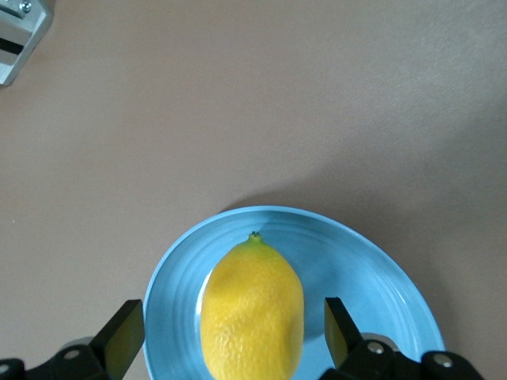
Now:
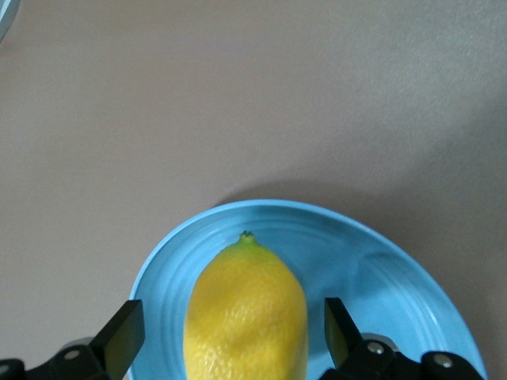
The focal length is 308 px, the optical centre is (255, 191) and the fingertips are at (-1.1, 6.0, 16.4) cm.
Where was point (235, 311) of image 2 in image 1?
[247, 297]
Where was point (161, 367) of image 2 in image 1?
[172, 349]
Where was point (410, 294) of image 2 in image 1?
[390, 289]
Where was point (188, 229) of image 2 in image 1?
[202, 229]
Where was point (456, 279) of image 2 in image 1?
[428, 277]
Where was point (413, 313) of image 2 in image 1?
[391, 305]
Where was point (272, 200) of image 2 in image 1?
[277, 206]
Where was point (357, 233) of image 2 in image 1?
[349, 237]
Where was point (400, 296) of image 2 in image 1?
[382, 291]
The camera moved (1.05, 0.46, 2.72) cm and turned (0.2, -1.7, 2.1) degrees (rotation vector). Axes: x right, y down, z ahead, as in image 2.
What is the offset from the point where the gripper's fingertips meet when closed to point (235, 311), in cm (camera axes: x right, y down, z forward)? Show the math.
Same point in image 1: (247, 297)
Lens distortion: small
Corrected for the turn = (247, 297) rotated by (-0.2, 1.7, -2.1) degrees = (260, 298)
Parallax in x = 260 - 235 = 25 px
Pixels from centre = 260 - 255 = 5 px
Depth = (focal length * move right - pixels from centre * move ahead) / parallax = (308 * 1.05 - 5 * 2.72) / 25 = (323.4 - 13.6) / 25 = 309.8 / 25 = 12.4 cm
Right of the camera = (x - centre x) * depth / focal length = (235 - 255) * 12.4 / 308 = -0.8 cm
Down from the camera = (y - centre y) * depth / focal length = (311 - 191) * 12.4 / 308 = 4.8 cm
From the fingertips = (right, down, depth) - fingertips = (-0.8, 4.8, 12.4) - (-1.1, 6.0, 16.4) = (0.3, -1.2, -4.0) cm
Would the fingertips close on that exact spot? maybe
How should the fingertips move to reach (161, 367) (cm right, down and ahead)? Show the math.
Same point in image 1: (172, 349)
Lens distortion: small
Corrected for the turn = (172, 349) rotated by (-0.2, 1.7, -2.1) degrees = (187, 352)
Parallax in x = 187 - 161 = 26 px
Pixels from centre = 187 - 255 = -68 px
Depth = (focal length * move right - pixels from centre * move ahead) / parallax = (308 * 1.05 - (-68) * 2.72) / 26 = (323.4 - (-184.96)) / 26 = 508.36 / 26 = 19.6 cm
Right of the camera ~ -6.1 cm
Down from the camera ~ 11.4 cm
From the fingertips = (right, down, depth) - fingertips = (-6.1, 11.4, 19.6) - (-1.1, 6.0, 16.4) = (-5.0, 5.4, 3.2) cm
Would the fingertips close on that exact spot? no
